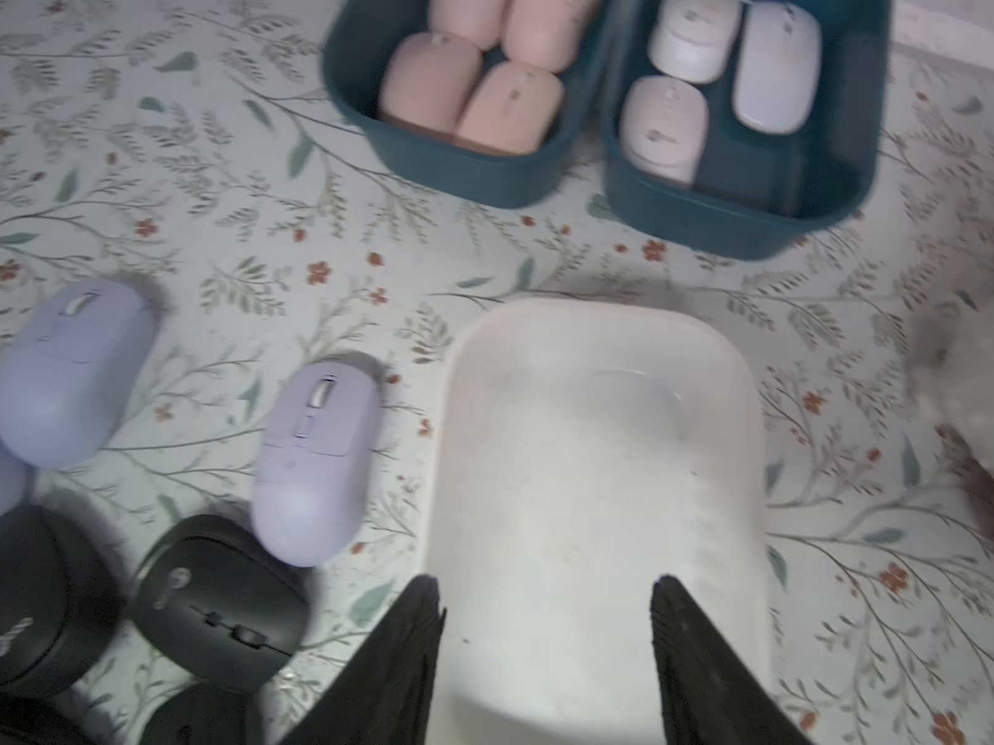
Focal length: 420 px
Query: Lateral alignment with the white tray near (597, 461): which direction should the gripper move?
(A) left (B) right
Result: B
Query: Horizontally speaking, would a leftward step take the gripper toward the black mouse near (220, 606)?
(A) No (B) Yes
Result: B
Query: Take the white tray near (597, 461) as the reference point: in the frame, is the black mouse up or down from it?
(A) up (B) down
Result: B
